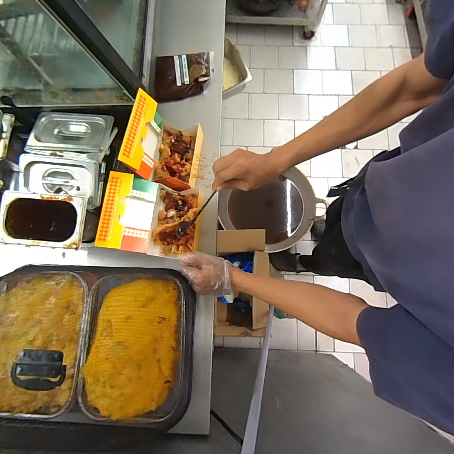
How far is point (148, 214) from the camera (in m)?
0.548
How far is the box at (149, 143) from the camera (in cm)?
61.5
